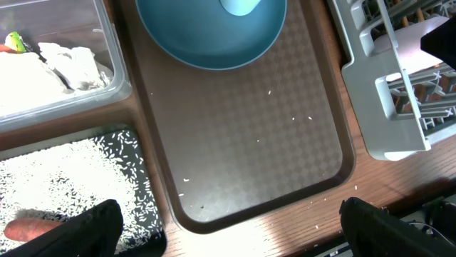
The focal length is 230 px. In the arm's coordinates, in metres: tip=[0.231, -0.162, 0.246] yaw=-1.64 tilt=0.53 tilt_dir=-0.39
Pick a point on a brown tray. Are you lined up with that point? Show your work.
Brown tray: at (247, 122)
Where the gripper would land: (198, 158)
Gap right in the picture ~ 0.075 m
Gap up in the picture ~ 0.055 m
Picture right, in the arm's axes = (cos(yaw), sin(yaw)) = (cos(-1.64), sin(-1.64)) = (-0.069, -0.998)
Picture up, in the arm's axes = (-sin(yaw), cos(yaw)) = (0.998, -0.069)
Move = gap right * picture right + gap up * picture up = 0.075 * (-0.069, -0.998) + 0.055 * (0.998, -0.069) = (0.050, -0.079) m
New position = tip + move = (0.231, -0.162) + (0.050, -0.079) = (0.281, -0.241) m
Distance to move = sqrt(0.050**2 + (-0.079)**2) = 0.093 m
Lined up (within 0.02 m)? 0.093 >= 0.02, so no
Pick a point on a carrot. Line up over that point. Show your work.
Carrot: at (26, 228)
Where the gripper would land: (198, 158)
Gap right in the picture ~ -0.208 m
Gap up in the picture ~ -0.083 m
Picture right, in the arm's axes = (cos(yaw), sin(yaw)) = (cos(-1.64), sin(-1.64)) = (-0.069, -0.998)
Picture up, in the arm's axes = (-sin(yaw), cos(yaw)) = (0.998, -0.069)
Move = gap right * picture right + gap up * picture up = -0.208 * (-0.069, -0.998) + (-0.083) * (0.998, -0.069) = (-0.068, 0.213) m
New position = tip + move = (0.231, -0.162) + (-0.068, 0.213) = (0.163, 0.051) m
Distance to move = sqrt((-0.068)**2 + 0.213**2) = 0.224 m
Lined up already (within 0.02 m)? 0.224 >= 0.02, so no
